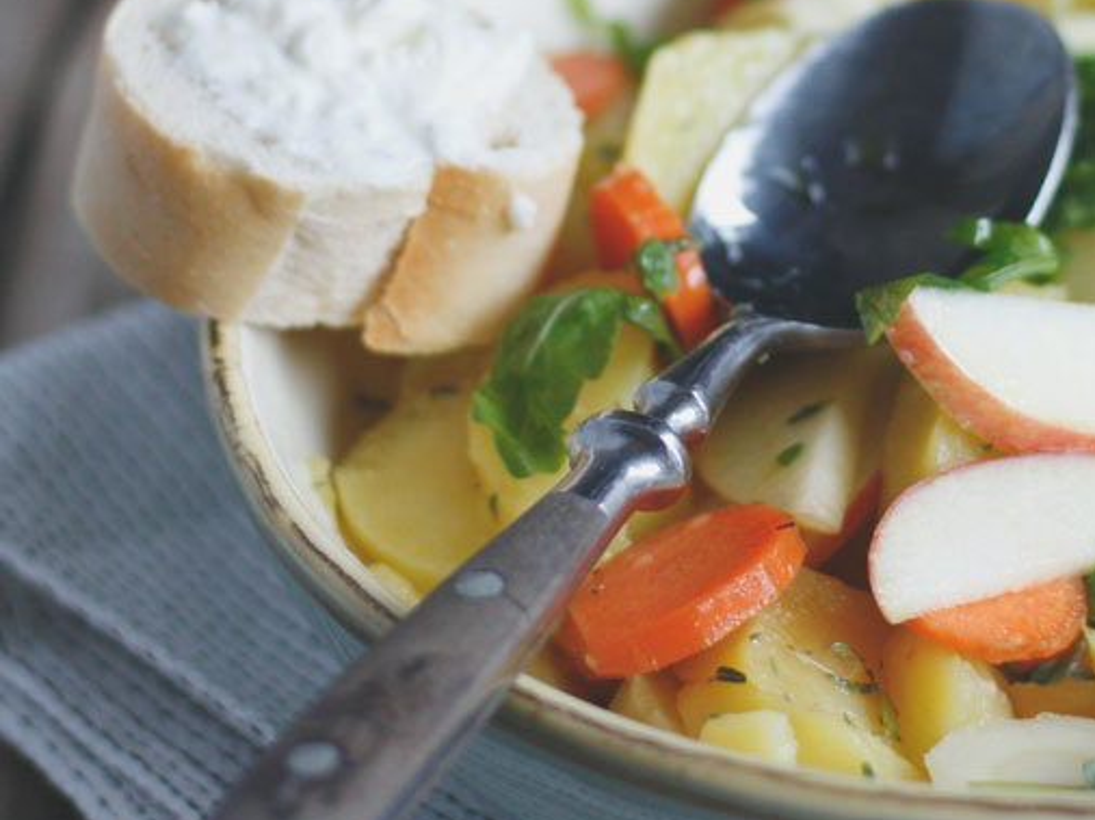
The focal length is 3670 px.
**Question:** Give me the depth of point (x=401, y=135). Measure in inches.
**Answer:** About 19.8 in from the camera.

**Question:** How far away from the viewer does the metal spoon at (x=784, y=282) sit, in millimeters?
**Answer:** It's 528 mm away.

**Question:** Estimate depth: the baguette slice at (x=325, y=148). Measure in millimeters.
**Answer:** About 497 mm.

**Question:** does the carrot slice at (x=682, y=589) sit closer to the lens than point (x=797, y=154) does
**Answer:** yes

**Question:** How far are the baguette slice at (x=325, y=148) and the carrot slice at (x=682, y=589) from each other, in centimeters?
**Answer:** approx 8.0 cm

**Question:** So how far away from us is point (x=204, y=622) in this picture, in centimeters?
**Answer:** About 53.9 cm.

